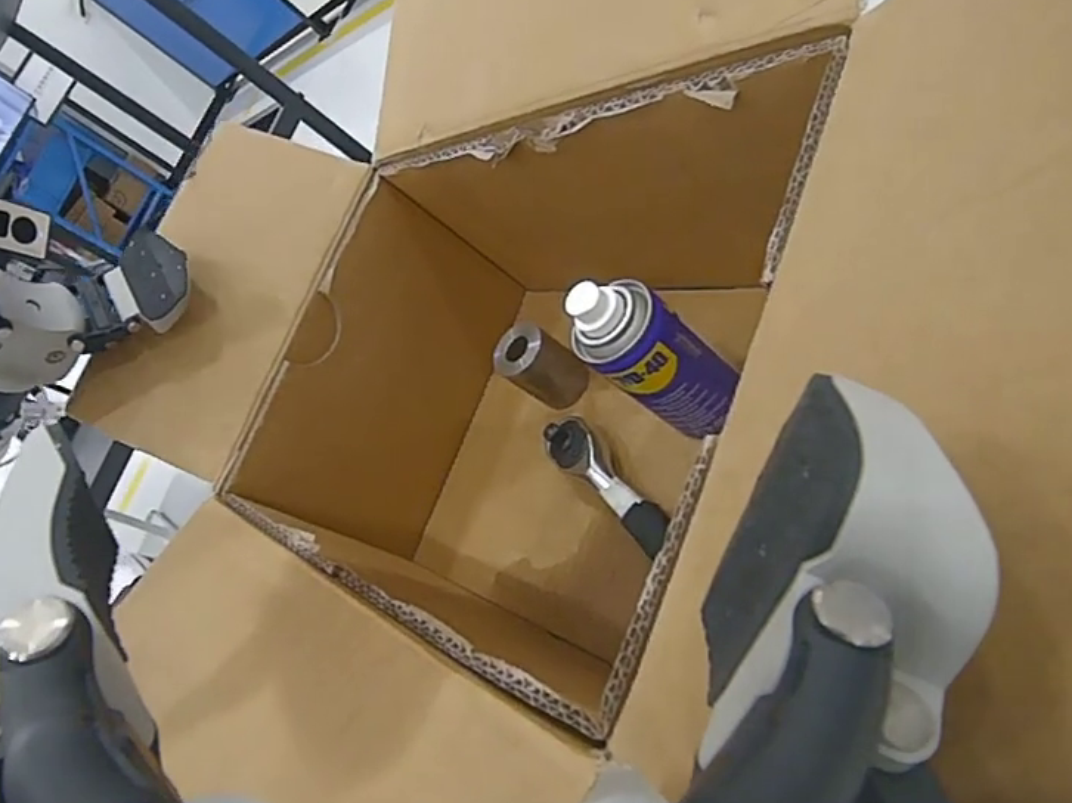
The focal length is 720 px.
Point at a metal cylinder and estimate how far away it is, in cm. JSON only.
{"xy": [529, 355], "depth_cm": 43.0}
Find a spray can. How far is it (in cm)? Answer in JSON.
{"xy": [628, 334], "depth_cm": 31.3}
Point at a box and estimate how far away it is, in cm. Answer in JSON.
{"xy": [975, 198], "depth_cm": 16.4}
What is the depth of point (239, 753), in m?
0.262
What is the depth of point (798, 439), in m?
0.097
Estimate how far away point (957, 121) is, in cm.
17.4
